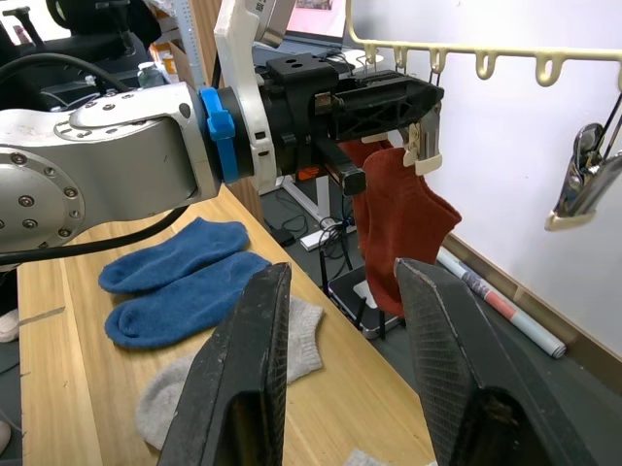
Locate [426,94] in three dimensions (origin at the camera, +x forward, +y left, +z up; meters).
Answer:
(0.216, -0.065, 0.079)

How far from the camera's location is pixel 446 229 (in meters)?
0.349

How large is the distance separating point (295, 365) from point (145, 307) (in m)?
0.179

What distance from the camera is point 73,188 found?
0.170 metres

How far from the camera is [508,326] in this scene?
3.569 feet

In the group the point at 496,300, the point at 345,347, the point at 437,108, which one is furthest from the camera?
the point at 496,300

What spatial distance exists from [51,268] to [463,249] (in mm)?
1120

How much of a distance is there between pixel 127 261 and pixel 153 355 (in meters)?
0.137

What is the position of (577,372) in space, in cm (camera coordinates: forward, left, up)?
(97.8, -68.9, -36.4)

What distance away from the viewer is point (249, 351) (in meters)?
0.067

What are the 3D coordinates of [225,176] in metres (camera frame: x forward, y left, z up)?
(0.204, 0.047, 0.030)

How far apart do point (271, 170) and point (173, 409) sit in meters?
0.226

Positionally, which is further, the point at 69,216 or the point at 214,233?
the point at 214,233

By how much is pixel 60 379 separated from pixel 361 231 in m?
0.327

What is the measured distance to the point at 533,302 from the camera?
105.5cm

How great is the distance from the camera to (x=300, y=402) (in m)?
0.322

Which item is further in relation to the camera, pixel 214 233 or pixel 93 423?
pixel 214 233

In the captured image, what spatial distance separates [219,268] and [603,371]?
1.019 meters

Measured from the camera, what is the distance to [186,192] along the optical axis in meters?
0.197

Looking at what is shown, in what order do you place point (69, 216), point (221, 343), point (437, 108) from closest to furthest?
point (221, 343)
point (69, 216)
point (437, 108)

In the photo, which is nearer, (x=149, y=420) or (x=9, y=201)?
(x=9, y=201)

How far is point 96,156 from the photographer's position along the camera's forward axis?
16.5cm

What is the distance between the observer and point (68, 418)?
326 millimetres
